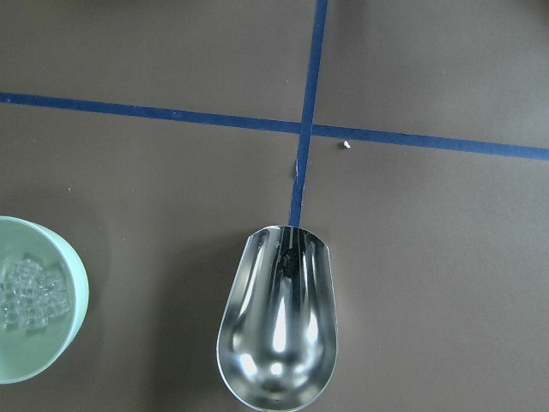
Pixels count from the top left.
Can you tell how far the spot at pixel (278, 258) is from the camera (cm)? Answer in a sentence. By my estimate, the spot at pixel (278, 258) is 34.3cm from the camera.
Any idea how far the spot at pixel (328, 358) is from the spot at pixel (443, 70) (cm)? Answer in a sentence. The direct distance between the spot at pixel (328, 358) and the spot at pixel (443, 70) works out to 26.9cm.
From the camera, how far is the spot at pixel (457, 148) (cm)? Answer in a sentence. Measured from the camera, the spot at pixel (457, 148) is 35.1cm away.
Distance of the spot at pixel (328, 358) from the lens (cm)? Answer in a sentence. The camera sees the spot at pixel (328, 358) at a depth of 32.8cm.
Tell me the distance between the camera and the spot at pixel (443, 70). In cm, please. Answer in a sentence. The distance between the lens and the spot at pixel (443, 70) is 35.3cm.
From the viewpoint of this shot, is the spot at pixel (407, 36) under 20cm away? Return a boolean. False
